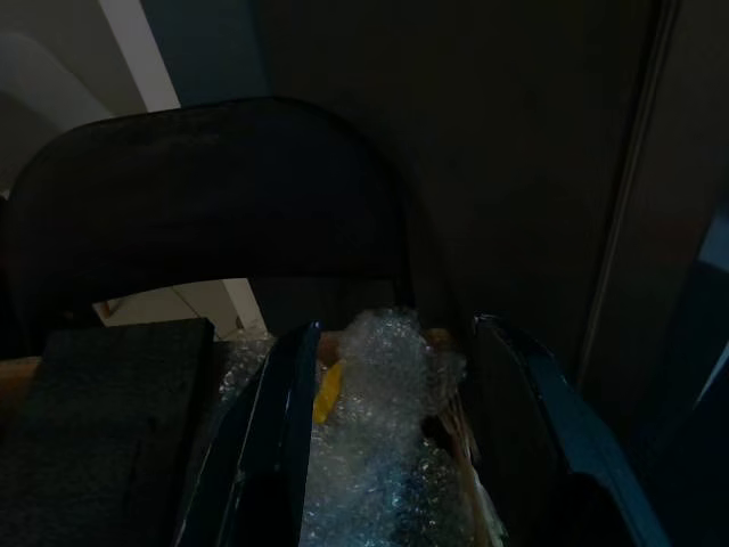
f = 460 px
Find the distance between point [90, 490] and the camera. Answer in metres. Format: JSON
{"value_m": 0.325}
Please report how much more distance separates the camera from point [395, 60] than from point [555, 54]. Answer in metres. Format: JSON
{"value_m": 0.118}
the depth at point [88, 285] in metres? Format: JSON
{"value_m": 0.501}
Which one is farther, camera-wise: point [292, 425] or point [455, 480]? Format: JSON
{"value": "point [455, 480]"}
